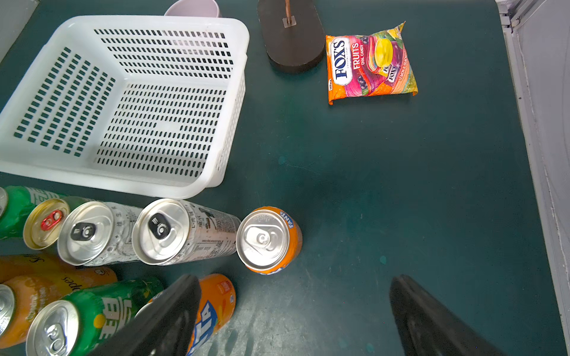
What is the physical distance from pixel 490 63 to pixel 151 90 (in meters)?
0.67

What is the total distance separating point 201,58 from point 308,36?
215 millimetres

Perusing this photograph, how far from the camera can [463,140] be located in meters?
0.33

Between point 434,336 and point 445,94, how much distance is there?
1.392ft

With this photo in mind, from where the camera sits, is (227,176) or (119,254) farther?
(227,176)

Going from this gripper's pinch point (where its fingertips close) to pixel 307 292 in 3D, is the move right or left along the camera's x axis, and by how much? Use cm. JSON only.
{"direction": "right", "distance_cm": 2.4}

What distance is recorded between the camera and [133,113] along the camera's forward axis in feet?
1.35

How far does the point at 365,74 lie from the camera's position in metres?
0.35

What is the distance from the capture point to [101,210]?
0.645 feet

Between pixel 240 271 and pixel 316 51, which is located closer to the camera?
pixel 240 271

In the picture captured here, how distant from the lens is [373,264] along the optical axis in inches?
11.45

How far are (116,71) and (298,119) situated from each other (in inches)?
15.05

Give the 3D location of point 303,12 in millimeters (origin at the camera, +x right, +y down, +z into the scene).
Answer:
(28, -322, 427)

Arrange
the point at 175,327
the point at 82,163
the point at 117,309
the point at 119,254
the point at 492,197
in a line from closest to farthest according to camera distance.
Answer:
the point at 175,327, the point at 119,254, the point at 117,309, the point at 492,197, the point at 82,163

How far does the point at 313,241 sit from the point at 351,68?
0.952 feet

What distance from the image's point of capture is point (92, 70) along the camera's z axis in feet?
1.22

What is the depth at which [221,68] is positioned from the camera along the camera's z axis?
38.0 centimetres

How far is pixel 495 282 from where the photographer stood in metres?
0.27

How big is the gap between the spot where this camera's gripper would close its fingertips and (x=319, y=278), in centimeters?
22.1

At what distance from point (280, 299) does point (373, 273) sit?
5.39 inches

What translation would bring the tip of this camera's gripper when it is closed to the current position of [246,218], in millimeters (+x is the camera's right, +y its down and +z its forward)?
(-48, -6, 120)

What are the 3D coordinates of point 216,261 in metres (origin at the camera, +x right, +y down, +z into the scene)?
(-0.115, 0.127, 0.313)

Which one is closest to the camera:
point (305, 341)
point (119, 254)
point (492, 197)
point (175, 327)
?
point (175, 327)

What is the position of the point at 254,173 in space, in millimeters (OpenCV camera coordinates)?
(-62, -1, 351)

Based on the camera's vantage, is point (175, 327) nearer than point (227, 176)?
Yes

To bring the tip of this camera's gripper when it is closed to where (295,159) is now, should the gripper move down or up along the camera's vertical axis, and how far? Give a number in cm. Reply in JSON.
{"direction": "up", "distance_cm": 7.5}

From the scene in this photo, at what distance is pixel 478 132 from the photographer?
0.34 meters
